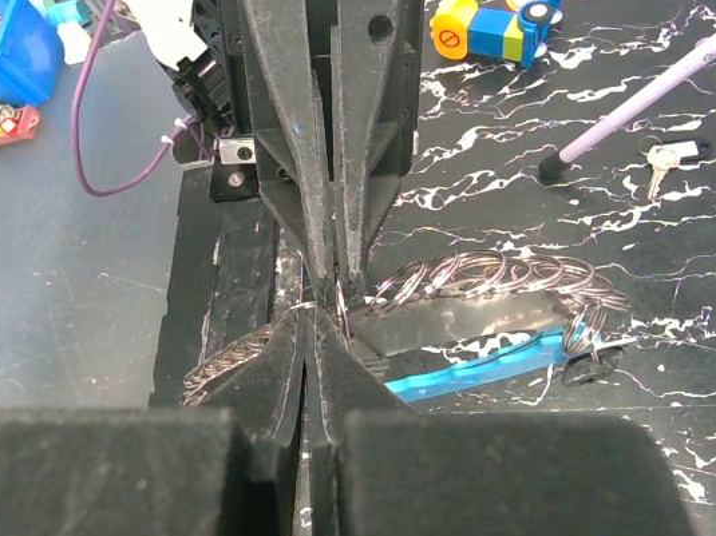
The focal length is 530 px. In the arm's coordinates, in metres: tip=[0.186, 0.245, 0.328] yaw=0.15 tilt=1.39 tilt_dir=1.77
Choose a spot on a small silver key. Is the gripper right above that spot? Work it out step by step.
Small silver key: pixel (664, 159)
Going straight down, the gripper lands at: (430, 467)
Offset right in the image ≈ 0.232 m
Offset up in the image ≈ 0.240 m
Image right, in the arm's axes = (cos(yaw), sin(yaw)) = (cos(0.15), sin(0.15)) = (0.989, 0.149)
Image up, in the arm's axes = (-sin(yaw), cos(yaw)) = (-0.149, 0.989)
Move = offset right × image right + offset up × image up = 0.232 × (0.989, 0.149) + 0.240 × (-0.149, 0.989) = (0.194, 0.272) m
Target = tip + move = (0.186, 0.245) + (0.194, 0.272) = (0.380, 0.517) m
Distance to move = √(0.194² + 0.272²) = 0.334 m
Lined up (within 0.02 m)? 0.334 ≥ 0.02, so no
